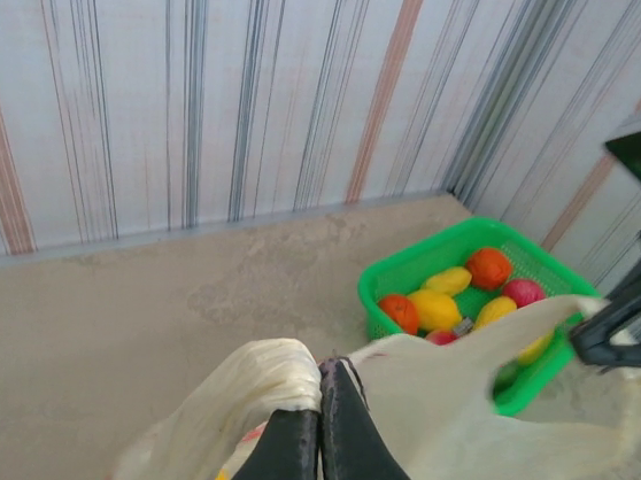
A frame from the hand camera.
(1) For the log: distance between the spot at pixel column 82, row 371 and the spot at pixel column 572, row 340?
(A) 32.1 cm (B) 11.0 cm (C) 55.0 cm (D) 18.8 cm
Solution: (C) 55.0 cm
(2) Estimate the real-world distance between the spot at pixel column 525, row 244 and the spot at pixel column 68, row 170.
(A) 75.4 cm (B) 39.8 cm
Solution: (A) 75.4 cm
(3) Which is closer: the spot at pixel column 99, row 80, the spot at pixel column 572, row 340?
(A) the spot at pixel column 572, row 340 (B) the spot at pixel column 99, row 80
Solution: (A) the spot at pixel column 572, row 340
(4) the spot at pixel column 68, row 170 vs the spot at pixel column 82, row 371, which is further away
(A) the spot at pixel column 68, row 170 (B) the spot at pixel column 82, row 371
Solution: (A) the spot at pixel column 68, row 170
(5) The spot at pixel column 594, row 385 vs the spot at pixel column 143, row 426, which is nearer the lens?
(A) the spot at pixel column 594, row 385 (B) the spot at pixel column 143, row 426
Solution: (B) the spot at pixel column 143, row 426
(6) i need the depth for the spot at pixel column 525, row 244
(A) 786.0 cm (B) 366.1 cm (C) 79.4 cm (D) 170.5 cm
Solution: (C) 79.4 cm
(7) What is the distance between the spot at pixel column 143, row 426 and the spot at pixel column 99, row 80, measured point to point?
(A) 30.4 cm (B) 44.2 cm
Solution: (B) 44.2 cm
